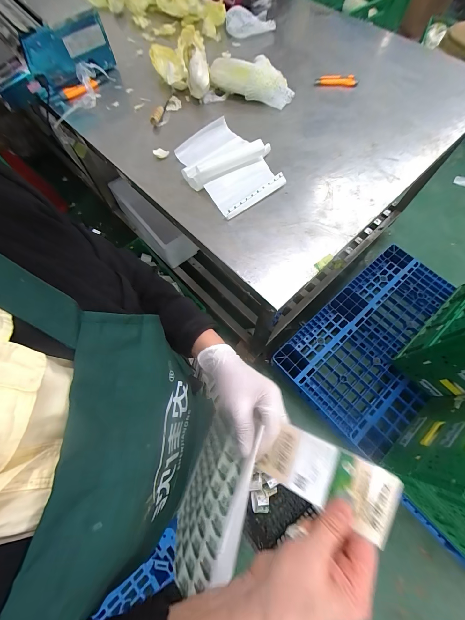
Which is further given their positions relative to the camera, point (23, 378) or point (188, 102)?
point (188, 102)

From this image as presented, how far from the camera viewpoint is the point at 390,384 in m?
1.18

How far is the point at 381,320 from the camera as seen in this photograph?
4.307 ft

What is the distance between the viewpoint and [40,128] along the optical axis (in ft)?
5.89

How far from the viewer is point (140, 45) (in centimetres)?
112.6

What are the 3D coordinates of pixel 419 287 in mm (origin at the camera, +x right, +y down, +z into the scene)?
(999, -122, 1346)

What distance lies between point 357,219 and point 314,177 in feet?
0.61

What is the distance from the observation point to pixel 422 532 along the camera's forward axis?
1.06 meters

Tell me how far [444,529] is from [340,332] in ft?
2.64

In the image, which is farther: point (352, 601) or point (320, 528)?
point (320, 528)

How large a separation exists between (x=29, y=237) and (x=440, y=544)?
1.66 m

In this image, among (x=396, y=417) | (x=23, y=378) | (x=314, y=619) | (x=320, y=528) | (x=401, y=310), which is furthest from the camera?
(x=401, y=310)

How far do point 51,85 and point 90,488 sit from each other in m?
1.46

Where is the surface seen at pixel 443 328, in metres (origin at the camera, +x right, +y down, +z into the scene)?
(0.844, 0.072, 1.012)

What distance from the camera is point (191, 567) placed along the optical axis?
0.29m

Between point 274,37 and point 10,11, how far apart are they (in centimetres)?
102.0

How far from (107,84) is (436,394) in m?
1.92

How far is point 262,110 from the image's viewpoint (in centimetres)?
92.8

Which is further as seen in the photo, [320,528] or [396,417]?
[396,417]

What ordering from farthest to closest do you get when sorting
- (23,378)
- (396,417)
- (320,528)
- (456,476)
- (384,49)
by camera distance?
1. (396,417)
2. (384,49)
3. (456,476)
4. (320,528)
5. (23,378)

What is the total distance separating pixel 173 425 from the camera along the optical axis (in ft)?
0.97

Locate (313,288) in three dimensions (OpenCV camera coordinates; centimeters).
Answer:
(41.2, -11.2, 129.3)

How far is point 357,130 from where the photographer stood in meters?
0.81
